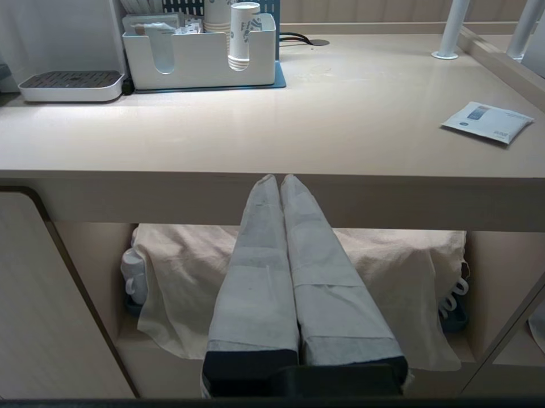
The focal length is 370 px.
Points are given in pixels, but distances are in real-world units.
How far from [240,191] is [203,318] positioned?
0.443 m

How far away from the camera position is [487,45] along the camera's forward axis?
0.851m

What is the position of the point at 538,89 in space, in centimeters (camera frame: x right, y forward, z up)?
(45.7, 66.5, 19.7)

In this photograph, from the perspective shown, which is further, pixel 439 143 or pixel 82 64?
pixel 82 64

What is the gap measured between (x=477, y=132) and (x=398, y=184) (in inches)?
7.03

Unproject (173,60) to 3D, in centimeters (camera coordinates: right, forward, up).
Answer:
(-18.5, 67.6, 26.9)

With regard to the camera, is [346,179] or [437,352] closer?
[346,179]

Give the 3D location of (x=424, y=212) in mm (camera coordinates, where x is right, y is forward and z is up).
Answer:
(213, 532, -12)

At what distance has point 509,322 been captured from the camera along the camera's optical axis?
0.721 metres

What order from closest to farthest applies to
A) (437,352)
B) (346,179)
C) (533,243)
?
(346,179)
(533,243)
(437,352)

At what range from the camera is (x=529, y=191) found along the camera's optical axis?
509mm

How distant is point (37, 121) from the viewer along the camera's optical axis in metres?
0.607

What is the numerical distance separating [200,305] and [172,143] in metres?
0.423

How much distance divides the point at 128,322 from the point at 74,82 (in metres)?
0.537

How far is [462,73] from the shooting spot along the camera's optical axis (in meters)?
0.783

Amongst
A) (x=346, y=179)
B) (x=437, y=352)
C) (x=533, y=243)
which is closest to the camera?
(x=346, y=179)

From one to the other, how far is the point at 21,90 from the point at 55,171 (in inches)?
11.27

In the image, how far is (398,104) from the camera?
2.177 feet

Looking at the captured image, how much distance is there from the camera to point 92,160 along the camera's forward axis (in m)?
0.510

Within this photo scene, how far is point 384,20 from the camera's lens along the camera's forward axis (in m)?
1.021

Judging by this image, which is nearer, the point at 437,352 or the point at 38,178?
the point at 38,178

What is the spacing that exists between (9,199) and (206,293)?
0.438 metres

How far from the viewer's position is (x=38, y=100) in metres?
0.662
